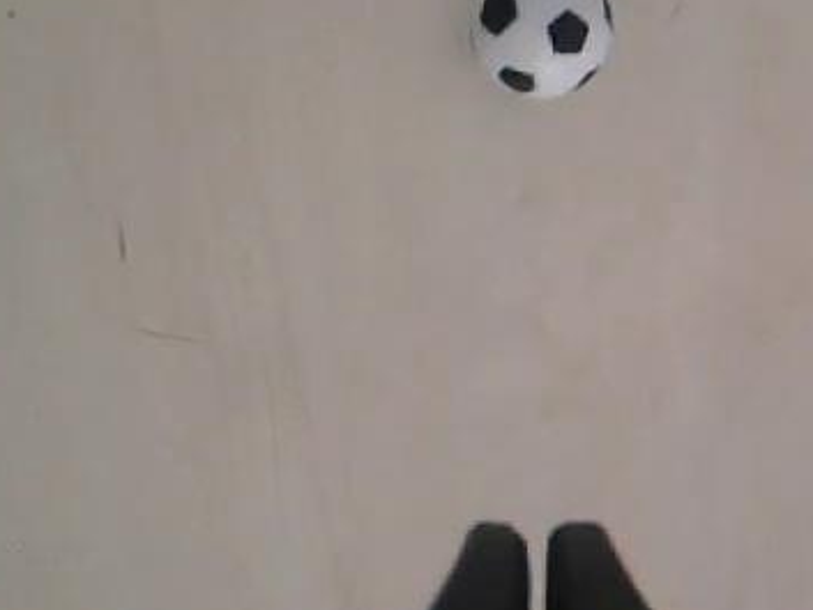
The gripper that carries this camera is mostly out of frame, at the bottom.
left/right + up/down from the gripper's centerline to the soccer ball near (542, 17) left: 0.1 cm / up: 4.2 cm
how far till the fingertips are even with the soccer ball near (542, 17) about 16.9 cm
